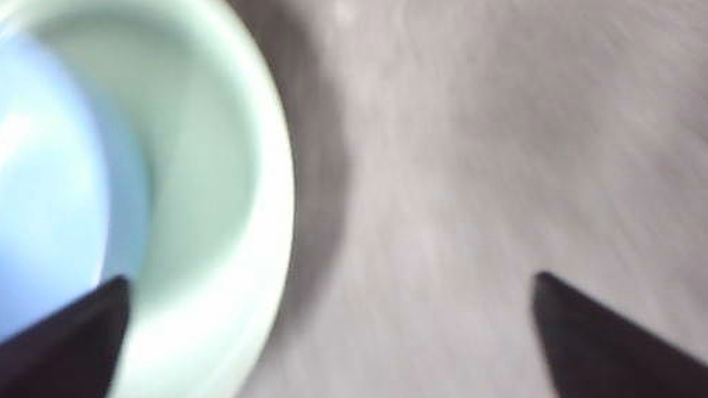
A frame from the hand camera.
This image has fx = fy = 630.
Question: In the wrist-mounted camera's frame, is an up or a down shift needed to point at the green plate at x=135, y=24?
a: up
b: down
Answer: a

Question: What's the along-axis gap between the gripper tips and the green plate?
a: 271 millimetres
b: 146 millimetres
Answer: b

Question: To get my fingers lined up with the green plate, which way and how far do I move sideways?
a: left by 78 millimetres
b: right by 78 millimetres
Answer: a

